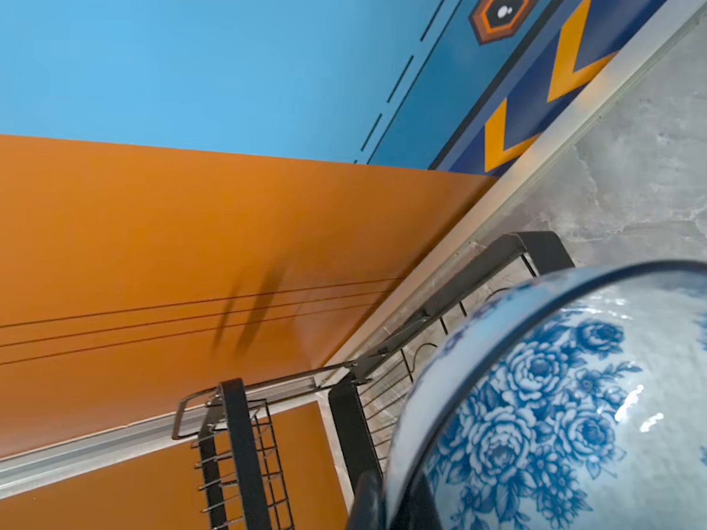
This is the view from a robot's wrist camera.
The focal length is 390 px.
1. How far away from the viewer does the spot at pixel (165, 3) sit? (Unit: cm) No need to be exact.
19 cm
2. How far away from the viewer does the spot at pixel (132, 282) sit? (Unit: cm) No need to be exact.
36 cm
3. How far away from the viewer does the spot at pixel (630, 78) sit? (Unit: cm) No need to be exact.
27 cm
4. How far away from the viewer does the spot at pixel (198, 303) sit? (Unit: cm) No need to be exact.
42 cm
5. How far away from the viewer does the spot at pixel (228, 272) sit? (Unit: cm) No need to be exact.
39 cm
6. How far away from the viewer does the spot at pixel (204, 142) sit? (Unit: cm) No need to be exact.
26 cm
